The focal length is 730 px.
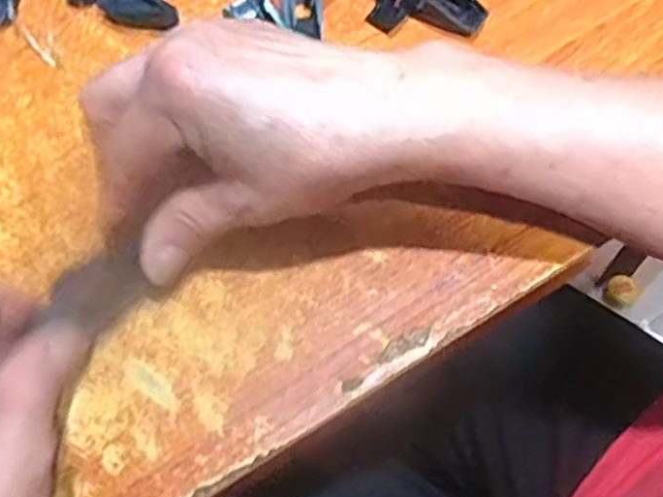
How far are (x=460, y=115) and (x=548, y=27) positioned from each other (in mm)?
131

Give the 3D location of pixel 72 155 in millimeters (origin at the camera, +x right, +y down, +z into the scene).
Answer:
(-117, -41, 348)

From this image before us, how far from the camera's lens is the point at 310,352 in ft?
0.98

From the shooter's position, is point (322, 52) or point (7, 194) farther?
point (7, 194)

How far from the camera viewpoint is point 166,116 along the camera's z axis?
0.26 metres

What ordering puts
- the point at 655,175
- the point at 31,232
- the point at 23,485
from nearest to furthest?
1. the point at 23,485
2. the point at 655,175
3. the point at 31,232

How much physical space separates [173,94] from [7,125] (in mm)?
139

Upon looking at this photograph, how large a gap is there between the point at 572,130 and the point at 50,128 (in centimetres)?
23.5

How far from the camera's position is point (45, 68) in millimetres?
368

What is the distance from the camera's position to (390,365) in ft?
0.96

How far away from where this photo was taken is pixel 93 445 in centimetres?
28.8

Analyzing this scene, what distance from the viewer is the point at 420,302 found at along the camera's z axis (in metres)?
0.30

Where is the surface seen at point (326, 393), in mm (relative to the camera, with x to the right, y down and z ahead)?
(-2, 59, 290)

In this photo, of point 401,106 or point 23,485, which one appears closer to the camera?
point 23,485

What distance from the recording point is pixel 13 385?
25.6 cm

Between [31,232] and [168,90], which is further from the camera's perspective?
[31,232]

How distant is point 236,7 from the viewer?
0.37 m

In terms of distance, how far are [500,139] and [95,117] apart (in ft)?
0.51

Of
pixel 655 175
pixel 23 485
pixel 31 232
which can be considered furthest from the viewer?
pixel 31 232

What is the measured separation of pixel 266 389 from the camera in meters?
0.29

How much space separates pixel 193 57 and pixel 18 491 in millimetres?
151

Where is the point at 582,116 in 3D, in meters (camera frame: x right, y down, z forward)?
(0.090, -0.047, 0.261)

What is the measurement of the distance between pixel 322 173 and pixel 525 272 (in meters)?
0.10
